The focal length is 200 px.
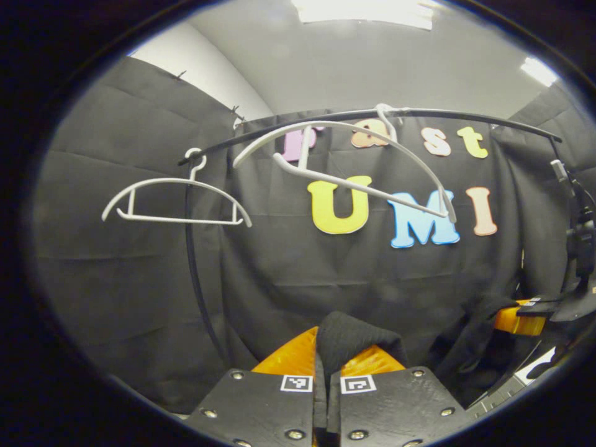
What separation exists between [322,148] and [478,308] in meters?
1.211

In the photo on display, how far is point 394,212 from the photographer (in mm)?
752

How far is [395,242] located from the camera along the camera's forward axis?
2.360 ft

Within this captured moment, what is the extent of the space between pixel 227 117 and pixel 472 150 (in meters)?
1.585

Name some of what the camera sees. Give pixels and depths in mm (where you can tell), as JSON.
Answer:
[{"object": "black clothes rail", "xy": [426, 113], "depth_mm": 237}, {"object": "black knit garment", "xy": [352, 338]}]

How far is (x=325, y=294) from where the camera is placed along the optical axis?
0.746 metres

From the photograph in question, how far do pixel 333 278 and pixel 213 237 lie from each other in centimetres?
65.5

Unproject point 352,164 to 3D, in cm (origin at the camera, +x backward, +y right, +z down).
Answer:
(-96.7, 27.9, -35.5)

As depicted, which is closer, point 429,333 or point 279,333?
point 429,333

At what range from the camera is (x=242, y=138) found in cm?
36.6

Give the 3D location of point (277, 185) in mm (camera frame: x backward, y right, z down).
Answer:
(-1034, -114, -225)

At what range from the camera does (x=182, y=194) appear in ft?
2.791

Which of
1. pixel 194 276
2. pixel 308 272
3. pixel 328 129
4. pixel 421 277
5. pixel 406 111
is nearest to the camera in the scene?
pixel 406 111

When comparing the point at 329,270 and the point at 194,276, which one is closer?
the point at 194,276

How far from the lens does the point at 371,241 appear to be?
2.458 ft

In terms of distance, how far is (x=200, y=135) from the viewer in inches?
37.31

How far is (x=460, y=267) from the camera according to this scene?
0.572 metres

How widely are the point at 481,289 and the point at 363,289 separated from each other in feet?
1.694
